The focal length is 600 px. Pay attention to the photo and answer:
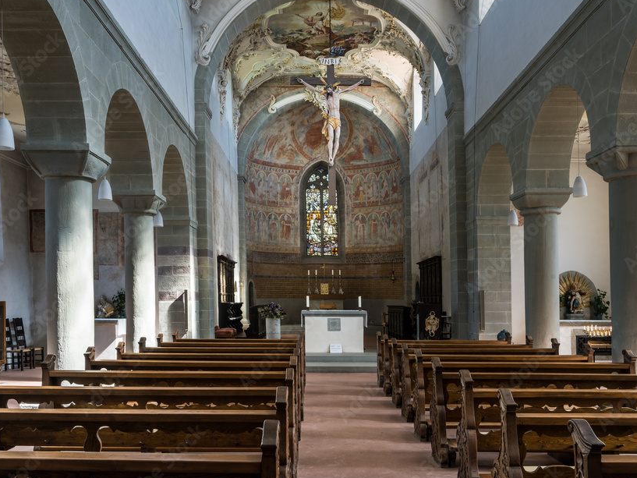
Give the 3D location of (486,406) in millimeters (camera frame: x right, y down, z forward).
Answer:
(1252, 1252, 4471)

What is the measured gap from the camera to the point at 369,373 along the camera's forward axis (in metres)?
11.6

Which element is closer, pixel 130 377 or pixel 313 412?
pixel 130 377

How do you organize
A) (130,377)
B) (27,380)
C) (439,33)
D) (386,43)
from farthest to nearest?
(386,43)
(439,33)
(27,380)
(130,377)

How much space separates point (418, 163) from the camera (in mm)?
18978

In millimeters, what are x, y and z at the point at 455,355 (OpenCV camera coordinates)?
(1572, 1340, 6863)

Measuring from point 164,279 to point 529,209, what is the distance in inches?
288

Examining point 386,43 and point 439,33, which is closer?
point 439,33

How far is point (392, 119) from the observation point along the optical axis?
21.0 metres

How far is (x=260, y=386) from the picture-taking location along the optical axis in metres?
4.70

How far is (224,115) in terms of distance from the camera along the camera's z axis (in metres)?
17.7

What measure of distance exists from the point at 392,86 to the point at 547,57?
12172 millimetres

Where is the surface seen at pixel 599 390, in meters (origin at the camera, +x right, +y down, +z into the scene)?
(1.91, 1.03, 4.06)

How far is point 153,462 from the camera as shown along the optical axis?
2327mm

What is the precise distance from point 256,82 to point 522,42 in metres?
11.7

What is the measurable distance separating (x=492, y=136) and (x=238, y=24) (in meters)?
6.33

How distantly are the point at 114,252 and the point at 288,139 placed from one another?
934 centimetres

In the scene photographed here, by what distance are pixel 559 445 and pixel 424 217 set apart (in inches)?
562

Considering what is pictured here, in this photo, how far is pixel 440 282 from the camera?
1521cm

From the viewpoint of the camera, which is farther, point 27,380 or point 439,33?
point 439,33

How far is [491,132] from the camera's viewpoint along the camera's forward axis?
36.5ft

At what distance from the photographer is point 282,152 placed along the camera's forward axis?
2319cm

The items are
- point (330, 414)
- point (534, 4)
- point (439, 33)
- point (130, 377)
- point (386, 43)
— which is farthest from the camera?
point (386, 43)
